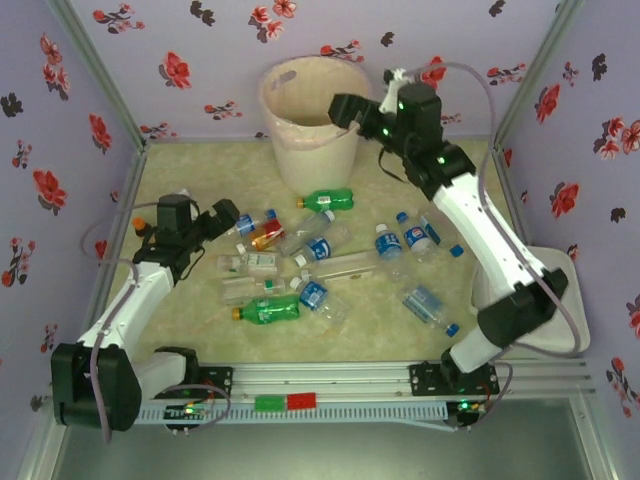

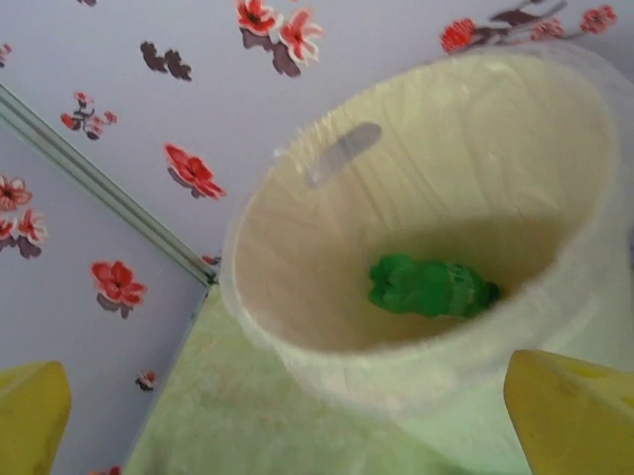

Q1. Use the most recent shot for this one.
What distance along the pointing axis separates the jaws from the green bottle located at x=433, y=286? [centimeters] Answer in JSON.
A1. {"result_cm": 28.4}

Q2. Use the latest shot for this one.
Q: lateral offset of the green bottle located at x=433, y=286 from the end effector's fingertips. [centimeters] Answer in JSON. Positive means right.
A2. {"right_cm": 15.0}

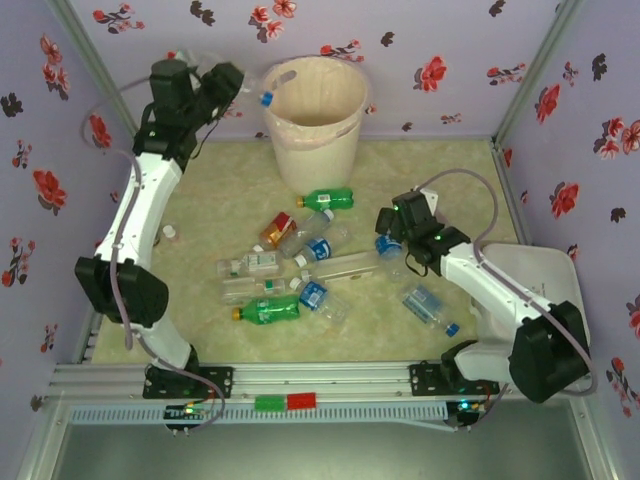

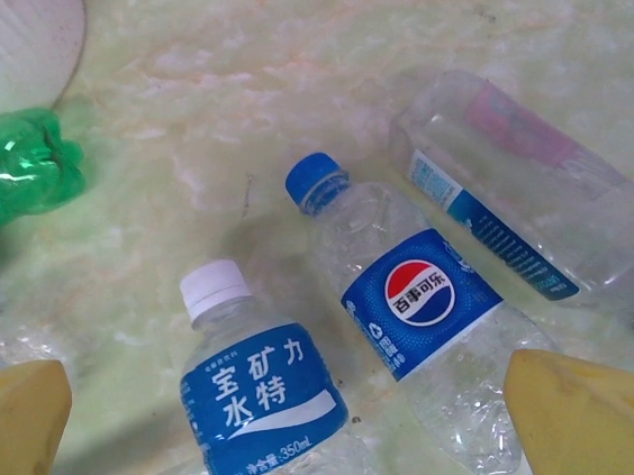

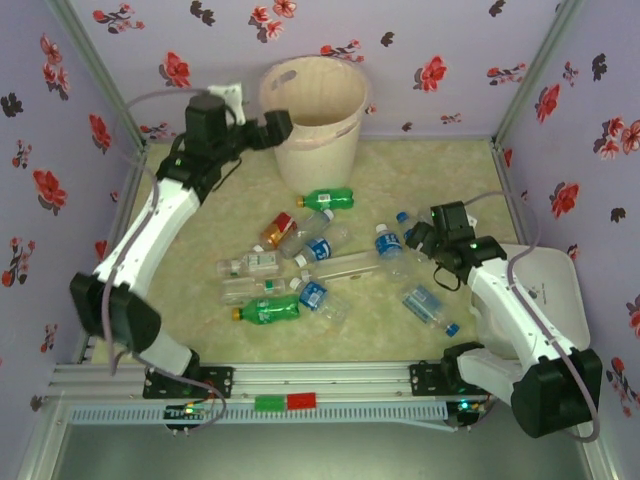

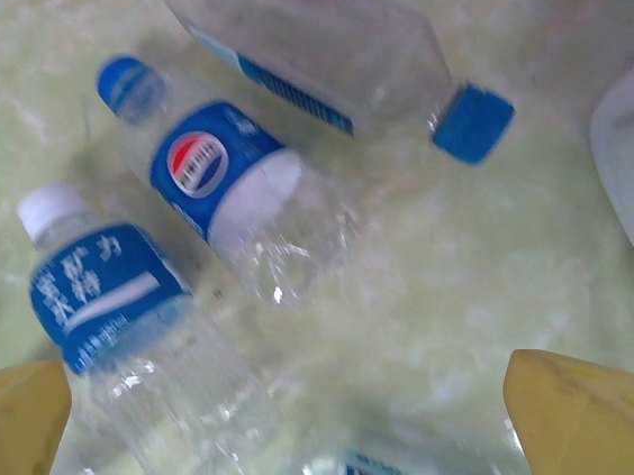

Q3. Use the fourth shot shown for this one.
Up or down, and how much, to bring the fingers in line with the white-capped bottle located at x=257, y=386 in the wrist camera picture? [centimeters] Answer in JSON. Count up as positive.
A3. {"up_cm": -6.0}

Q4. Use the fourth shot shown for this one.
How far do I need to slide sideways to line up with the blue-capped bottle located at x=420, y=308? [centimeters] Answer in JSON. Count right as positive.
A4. {"right_cm": 5.4}

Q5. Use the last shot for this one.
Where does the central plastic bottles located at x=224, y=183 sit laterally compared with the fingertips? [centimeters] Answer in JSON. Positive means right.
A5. {"right_cm": -2.3}

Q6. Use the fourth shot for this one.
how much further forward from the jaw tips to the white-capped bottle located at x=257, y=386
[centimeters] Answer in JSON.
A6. {"result_cm": 5.3}

